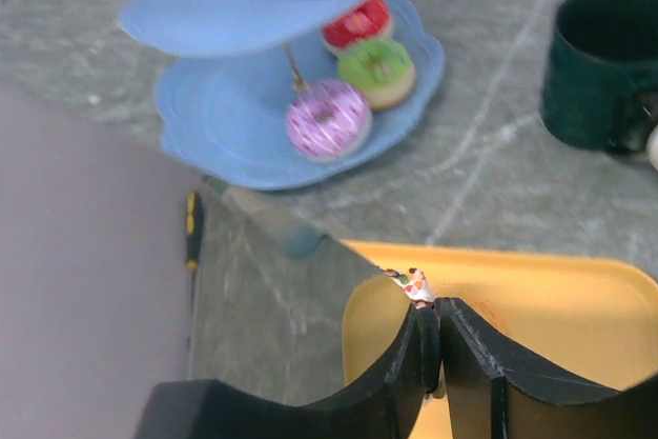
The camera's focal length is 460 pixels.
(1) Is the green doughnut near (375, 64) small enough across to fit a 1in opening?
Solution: No
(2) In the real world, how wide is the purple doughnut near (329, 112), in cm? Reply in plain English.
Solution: The purple doughnut near (329, 112) has a width of 6.6cm.
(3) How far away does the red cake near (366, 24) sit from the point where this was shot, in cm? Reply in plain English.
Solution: The camera is separated from the red cake near (366, 24) by 40.5cm.
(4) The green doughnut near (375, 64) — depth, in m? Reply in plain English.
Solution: Seen from the camera, the green doughnut near (375, 64) lies at a depth of 0.377m.
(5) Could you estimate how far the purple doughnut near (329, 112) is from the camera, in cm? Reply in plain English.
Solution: Looking through the camera, the purple doughnut near (329, 112) is about 35.4cm away.
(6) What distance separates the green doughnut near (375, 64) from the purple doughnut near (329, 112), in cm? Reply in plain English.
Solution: Measured in 3D, the distance from the green doughnut near (375, 64) to the purple doughnut near (329, 112) is 6.3cm.
